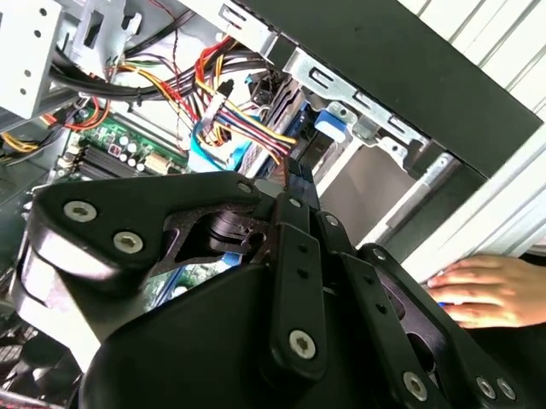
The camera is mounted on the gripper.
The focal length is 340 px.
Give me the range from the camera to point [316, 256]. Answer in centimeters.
Approximately 9.2 centimeters.
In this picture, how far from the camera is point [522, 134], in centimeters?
That's 16.5 centimeters.
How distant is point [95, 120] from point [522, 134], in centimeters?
Estimated: 31.9 centimeters.
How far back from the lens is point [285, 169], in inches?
Somewhere near 6.0 inches.
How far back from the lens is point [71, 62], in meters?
0.216 meters, roughly.
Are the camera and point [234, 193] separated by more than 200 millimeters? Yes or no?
No.
